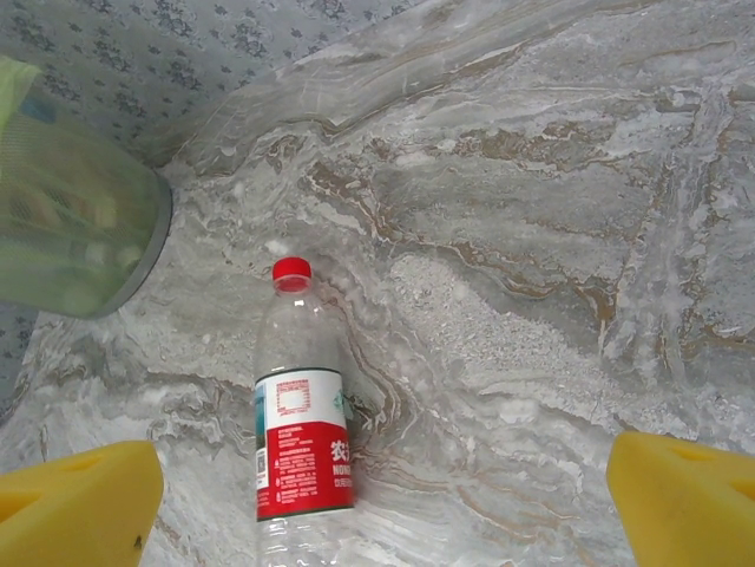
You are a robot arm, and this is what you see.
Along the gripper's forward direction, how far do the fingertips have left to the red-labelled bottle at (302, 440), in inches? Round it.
6 inches
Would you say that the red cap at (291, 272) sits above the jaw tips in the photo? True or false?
true
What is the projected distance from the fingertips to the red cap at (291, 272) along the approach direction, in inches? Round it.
11 inches
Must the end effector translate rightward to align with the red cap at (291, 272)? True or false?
false
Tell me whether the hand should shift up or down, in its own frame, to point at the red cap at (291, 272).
down
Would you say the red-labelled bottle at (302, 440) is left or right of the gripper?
left
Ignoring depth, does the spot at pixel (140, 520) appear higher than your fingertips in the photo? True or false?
false
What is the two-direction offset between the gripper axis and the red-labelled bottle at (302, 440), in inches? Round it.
left by 2 inches, down by 6 inches
